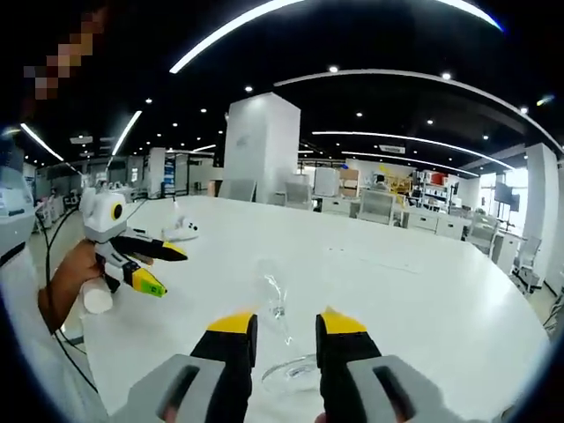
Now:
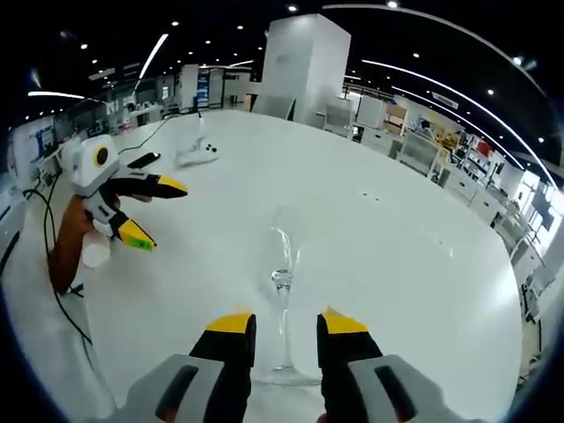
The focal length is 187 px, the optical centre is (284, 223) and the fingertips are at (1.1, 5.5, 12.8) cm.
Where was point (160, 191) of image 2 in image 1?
[164, 254]
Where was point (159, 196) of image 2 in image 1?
[161, 259]
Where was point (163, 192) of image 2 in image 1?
[166, 255]
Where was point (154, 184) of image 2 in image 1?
[159, 247]
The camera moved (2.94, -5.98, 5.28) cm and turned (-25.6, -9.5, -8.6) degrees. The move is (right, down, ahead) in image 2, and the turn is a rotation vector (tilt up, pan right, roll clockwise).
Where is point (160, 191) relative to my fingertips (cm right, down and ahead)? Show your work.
In image 1: (164, 254)
Lens distortion: large, but it mostly cancels out here
With the camera's turn undone = (164, 254) rotated by (25.6, 9.5, 8.6) degrees = (203, 154)
Disparity in x = 203 − 160 = 43 px
Pixels from centre = 203 − 284 = -81 px
Depth = (focal length × move right − pixels from centre × move ahead) / disparity = (187 × 2.94 − (-81) × 5.28) / 43 = (549.78 − (-427.68)) / 43 = 977.46 / 43 = 22.7 cm
Right of the camera ≈ -18.0 cm
Down from the camera ≈ -4.7 cm
Offset = (right, down, depth) − fingertips = (-18.0, -4.7, 22.7) − (1.1, 5.5, 12.8) = (-19.1, -10.2, 9.9) cm
Between the fingers? no
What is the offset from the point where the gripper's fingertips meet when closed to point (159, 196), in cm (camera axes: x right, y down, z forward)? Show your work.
In image 1: (161, 259)
Lens distortion: large, but it mostly cancels out here
With the camera's turn undone = (161, 259) rotated by (25.6, 9.5, 8.6) degrees = (201, 159)
Disparity in x = 201 − 159 = 42 px
Pixels from centre = 201 − 284 = -83 px
Depth = (focal length × move right − pixels from centre × move ahead) / disparity = (187 × 2.94 − (-83) × 5.28) / 42 = (549.78 − (-438.24)) / 42 = 988.02 / 42 = 23.5 cm
Right of the camera ≈ -19.0 cm
Down from the camera ≈ -4.1 cm
Offset = (right, down, depth) − fingertips = (-19.0, -4.1, 23.5) − (1.1, 5.5, 12.8) = (-20.1, -9.6, 10.7) cm
Between the fingers? no
